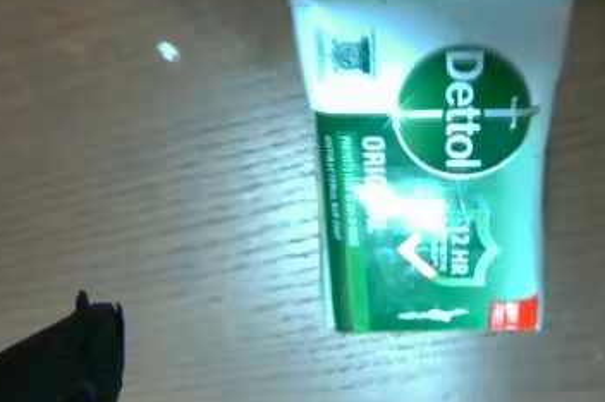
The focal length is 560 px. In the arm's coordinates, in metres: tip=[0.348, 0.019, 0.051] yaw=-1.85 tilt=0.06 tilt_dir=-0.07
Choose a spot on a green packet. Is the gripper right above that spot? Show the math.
Green packet: at (430, 30)
Going straight down, the gripper lands at: (383, 248)
Gap right in the picture ~ 0.009 m
Gap up in the picture ~ 0.049 m
Picture right, in the arm's axes = (cos(yaw), sin(yaw)) = (cos(-1.85), sin(-1.85)) = (-0.276, -0.961)
Picture up, in the arm's axes = (-sin(yaw), cos(yaw)) = (0.961, -0.276)
Move = gap right * picture right + gap up * picture up = 0.009 * (-0.276, -0.961) + 0.049 * (0.961, -0.276) = (0.045, -0.022) m
New position = tip + move = (0.348, 0.019) + (0.045, -0.022) = (0.393, -0.003) m
Length of the move = sqrt(0.045**2 + (-0.022)**2) = 0.050 m
Lined up (within 0.02 m)? 0.050 >= 0.02, so no
